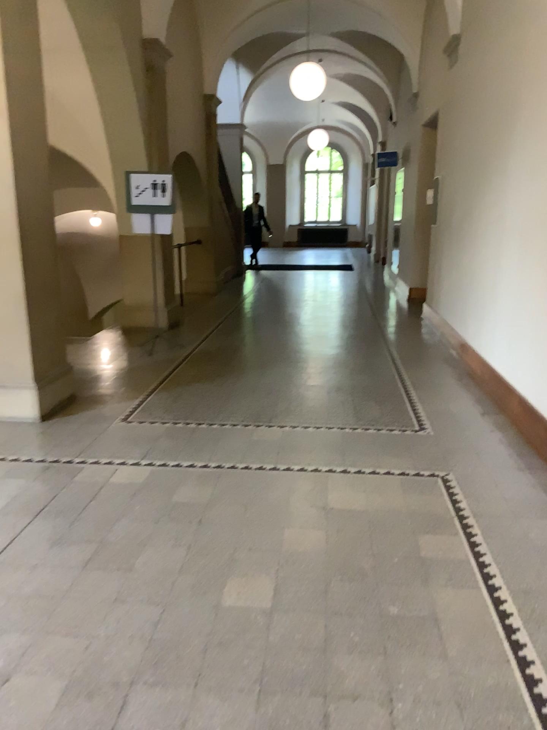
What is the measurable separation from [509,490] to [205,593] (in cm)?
176

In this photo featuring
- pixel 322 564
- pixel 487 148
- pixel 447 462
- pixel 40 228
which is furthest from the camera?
pixel 487 148

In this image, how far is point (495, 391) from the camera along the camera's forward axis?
4.45m

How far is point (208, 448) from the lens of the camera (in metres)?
3.87

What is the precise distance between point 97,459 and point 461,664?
2.42m

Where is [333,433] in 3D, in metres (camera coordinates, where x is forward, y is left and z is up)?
(4.12, -0.41, -0.52)

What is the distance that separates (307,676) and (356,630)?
29 cm

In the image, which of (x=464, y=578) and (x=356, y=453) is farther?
(x=356, y=453)

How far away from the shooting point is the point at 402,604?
2.30 meters

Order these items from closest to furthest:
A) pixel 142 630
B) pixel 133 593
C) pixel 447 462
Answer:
pixel 142 630 → pixel 133 593 → pixel 447 462

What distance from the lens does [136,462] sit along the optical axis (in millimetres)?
3641

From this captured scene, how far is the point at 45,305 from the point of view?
4.49m

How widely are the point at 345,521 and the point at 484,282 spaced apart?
2689 millimetres

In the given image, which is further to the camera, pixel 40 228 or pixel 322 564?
pixel 40 228

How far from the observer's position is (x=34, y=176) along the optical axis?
4129 mm

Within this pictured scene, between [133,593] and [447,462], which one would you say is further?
[447,462]

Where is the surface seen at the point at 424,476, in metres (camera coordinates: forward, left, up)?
(3.46, -0.87, -0.68)

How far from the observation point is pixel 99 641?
2086mm

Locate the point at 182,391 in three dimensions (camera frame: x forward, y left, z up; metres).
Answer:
(4.99, 0.74, -0.28)

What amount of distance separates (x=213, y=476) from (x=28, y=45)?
3.15m

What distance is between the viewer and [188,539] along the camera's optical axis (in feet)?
9.07

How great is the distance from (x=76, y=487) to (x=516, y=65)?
394cm

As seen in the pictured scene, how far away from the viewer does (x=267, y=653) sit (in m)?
2.04
